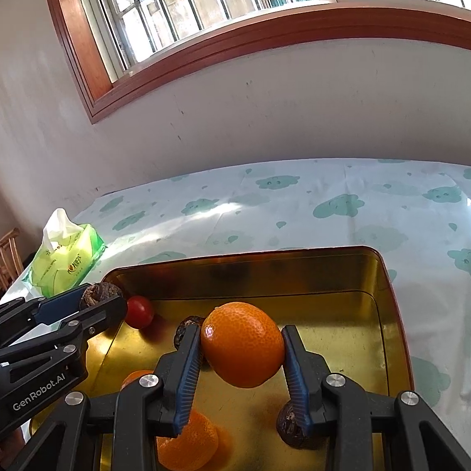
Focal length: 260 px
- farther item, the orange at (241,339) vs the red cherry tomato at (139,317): The red cherry tomato
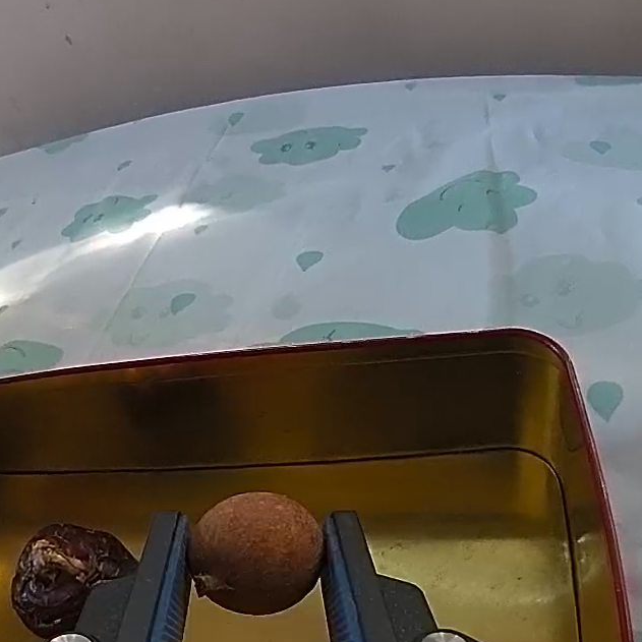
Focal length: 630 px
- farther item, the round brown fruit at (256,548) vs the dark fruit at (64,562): The dark fruit
